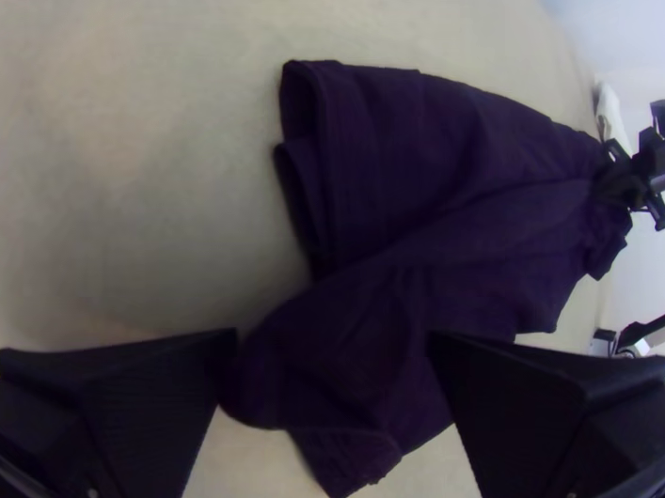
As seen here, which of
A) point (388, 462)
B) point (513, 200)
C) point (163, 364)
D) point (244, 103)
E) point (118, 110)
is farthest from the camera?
point (513, 200)

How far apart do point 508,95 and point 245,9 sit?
222mm

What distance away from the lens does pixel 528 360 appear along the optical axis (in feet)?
0.19

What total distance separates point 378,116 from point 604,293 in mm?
802

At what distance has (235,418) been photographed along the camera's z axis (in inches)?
4.44

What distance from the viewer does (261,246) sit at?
0.387 feet

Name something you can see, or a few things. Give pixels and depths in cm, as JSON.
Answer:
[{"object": "dark t-shirt", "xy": [468, 211], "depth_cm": 15.6}]

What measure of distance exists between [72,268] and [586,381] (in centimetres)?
13.6

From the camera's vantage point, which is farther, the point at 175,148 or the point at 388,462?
the point at 388,462

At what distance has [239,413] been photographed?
110mm

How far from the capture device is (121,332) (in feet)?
0.30

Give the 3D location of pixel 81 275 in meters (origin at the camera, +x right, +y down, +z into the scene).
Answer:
(-0.082, 0.008, 0.082)

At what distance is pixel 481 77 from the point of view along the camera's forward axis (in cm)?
19.9

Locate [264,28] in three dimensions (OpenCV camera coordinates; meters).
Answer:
(-0.028, -0.092, 0.110)

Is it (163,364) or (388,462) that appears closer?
(163,364)

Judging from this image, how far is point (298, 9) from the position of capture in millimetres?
118

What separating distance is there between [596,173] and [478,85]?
28.5 cm

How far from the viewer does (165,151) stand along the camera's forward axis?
9.6 centimetres
